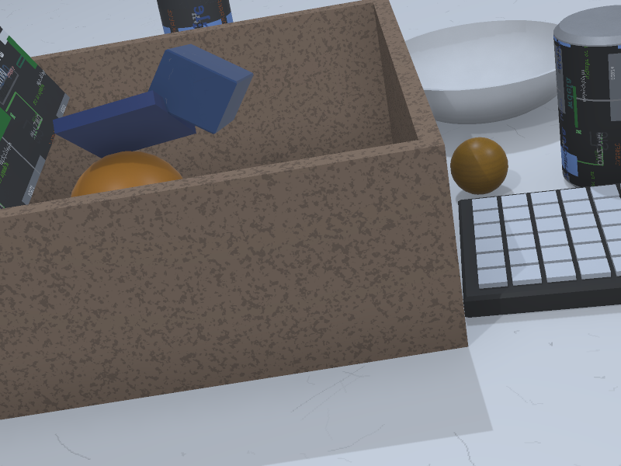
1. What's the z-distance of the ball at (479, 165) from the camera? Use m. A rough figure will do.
0.73
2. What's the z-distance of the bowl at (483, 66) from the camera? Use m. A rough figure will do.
0.95
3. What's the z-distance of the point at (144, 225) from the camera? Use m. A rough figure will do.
0.55
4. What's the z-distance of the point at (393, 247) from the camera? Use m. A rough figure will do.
0.56
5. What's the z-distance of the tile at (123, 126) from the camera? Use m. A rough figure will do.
0.67
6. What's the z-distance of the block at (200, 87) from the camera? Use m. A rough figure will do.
0.65
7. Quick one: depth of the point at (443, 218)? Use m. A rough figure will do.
0.55
